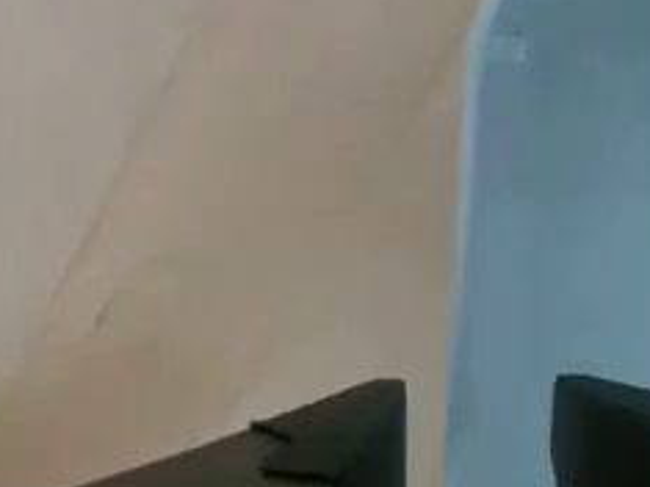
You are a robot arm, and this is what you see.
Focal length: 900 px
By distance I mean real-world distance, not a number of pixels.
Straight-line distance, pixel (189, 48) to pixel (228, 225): 3.8 centimeters.
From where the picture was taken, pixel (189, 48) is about 19.0 centimeters away.
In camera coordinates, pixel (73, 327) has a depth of 20.6 centimeters.
